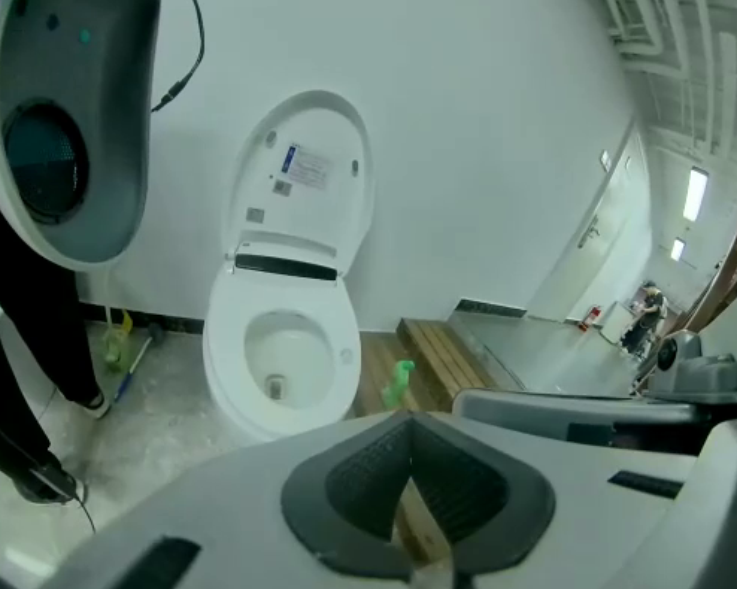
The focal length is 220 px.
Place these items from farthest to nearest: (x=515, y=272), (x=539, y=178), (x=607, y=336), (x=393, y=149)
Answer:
(x=607, y=336)
(x=515, y=272)
(x=539, y=178)
(x=393, y=149)

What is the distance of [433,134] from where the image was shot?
0.698 m

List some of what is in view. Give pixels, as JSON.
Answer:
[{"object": "seat ring", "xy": [281, 360]}]

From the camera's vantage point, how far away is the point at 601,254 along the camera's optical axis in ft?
5.165

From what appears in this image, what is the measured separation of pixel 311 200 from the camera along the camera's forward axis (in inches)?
25.84

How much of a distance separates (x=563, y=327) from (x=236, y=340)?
2.917 metres

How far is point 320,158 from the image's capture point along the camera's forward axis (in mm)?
613

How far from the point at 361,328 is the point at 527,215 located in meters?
1.124

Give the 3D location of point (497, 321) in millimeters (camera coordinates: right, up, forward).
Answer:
(898, -189, 1402)

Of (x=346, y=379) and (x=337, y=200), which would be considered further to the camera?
(x=337, y=200)

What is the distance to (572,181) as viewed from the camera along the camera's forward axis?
3.211 ft

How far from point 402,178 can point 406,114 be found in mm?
225

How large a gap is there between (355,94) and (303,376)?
0.876 m

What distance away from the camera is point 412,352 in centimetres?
105.3

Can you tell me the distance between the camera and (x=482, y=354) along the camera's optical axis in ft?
3.447

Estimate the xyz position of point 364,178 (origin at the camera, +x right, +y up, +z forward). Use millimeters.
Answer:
(-20, 370, 677)

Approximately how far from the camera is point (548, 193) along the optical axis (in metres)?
0.988

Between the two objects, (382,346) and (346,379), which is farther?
(382,346)
